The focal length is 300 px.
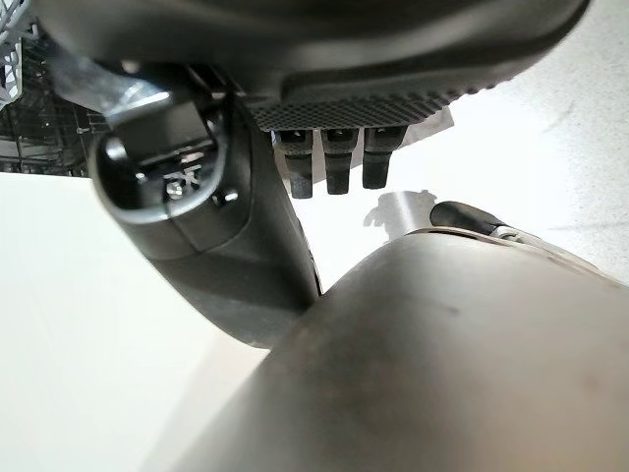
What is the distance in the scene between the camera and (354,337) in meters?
0.087

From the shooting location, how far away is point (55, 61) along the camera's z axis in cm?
4.7

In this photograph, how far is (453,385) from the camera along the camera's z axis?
0.238 feet

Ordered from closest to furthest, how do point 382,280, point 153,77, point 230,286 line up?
point 153,77 < point 230,286 < point 382,280

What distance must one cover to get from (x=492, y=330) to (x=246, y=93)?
0.093m

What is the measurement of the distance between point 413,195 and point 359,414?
603 mm

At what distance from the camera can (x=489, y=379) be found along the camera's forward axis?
0.249 ft

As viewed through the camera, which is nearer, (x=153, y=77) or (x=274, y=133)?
(x=153, y=77)

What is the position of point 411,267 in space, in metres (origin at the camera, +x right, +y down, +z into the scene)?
(0.037, 0.009, 0.112)

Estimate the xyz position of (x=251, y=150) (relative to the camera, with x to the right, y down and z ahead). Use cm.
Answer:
(-1.2, -1.8, 5.5)

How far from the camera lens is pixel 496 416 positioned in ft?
0.222

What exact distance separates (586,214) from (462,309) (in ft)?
2.019

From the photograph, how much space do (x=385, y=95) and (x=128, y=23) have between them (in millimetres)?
48

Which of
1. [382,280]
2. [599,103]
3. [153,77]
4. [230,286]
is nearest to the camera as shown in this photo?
[153,77]

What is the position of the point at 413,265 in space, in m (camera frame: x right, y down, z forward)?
(0.038, 0.008, 0.113)

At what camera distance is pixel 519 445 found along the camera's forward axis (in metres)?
0.063

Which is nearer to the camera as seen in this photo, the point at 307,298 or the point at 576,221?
the point at 307,298

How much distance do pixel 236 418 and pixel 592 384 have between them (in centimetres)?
10.1

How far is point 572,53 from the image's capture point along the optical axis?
0.510 meters

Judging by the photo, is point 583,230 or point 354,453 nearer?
point 354,453

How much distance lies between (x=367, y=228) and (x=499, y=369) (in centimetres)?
55.6

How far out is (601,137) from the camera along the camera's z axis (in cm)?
50.7

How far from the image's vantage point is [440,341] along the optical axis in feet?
0.273
